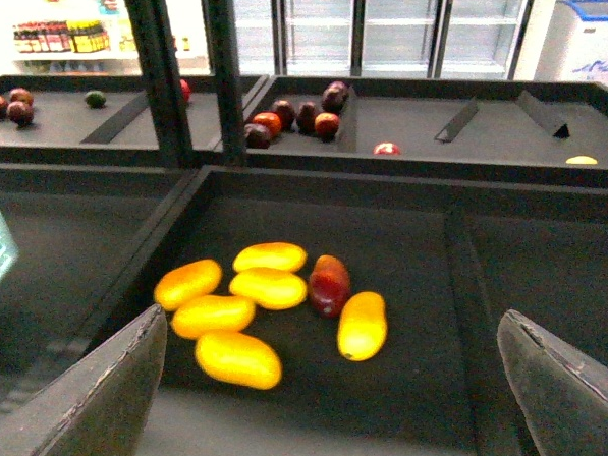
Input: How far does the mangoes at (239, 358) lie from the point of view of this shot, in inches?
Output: The depth is 20.3 inches.
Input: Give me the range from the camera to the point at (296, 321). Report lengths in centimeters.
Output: The depth is 61.9 centimeters.
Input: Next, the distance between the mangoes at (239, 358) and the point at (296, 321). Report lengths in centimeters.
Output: Looks like 12.8 centimeters.
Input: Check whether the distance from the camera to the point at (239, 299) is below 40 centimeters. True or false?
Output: False
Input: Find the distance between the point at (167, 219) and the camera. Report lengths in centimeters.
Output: That's 75.9 centimeters.
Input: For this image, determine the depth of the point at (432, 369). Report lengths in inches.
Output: 21.5 inches, roughly.
